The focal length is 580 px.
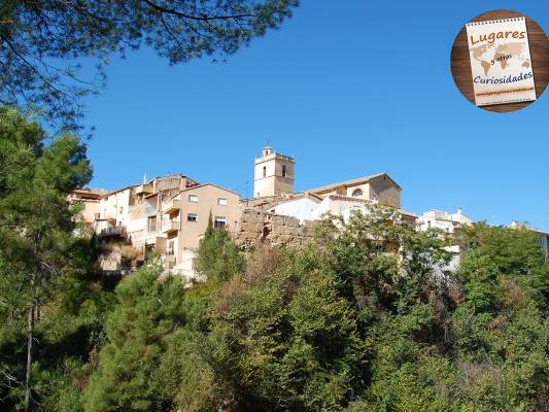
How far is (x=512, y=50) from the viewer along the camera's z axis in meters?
3.04

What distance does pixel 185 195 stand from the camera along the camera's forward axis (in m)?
30.9

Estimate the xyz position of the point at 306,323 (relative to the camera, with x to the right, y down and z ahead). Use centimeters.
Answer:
(75, 278, 1362)

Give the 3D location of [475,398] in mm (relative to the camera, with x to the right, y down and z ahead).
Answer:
(4948, 4732, 14197)

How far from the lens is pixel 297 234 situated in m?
19.5

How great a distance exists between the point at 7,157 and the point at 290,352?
9.31m

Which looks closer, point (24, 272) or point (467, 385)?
point (24, 272)

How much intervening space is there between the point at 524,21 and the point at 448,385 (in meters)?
13.1

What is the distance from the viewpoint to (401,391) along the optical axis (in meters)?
13.9

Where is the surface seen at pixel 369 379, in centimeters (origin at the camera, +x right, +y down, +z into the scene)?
(242, 443, 1473)

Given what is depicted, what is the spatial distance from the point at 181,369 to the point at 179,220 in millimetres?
17388

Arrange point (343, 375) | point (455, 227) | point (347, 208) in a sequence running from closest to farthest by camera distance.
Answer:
point (343, 375)
point (347, 208)
point (455, 227)

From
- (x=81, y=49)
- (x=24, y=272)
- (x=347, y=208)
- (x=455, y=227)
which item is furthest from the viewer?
(x=455, y=227)

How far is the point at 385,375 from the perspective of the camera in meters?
14.5

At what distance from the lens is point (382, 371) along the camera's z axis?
14.6m

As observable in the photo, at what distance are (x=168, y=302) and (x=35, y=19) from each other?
9362 millimetres

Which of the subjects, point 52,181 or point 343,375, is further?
point 52,181

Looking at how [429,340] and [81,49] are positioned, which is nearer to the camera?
[81,49]

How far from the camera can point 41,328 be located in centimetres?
1602

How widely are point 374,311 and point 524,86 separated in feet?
44.3

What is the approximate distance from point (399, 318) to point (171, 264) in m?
14.1

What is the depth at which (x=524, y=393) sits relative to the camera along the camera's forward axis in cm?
1498

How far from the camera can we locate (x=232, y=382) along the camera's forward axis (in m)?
12.8
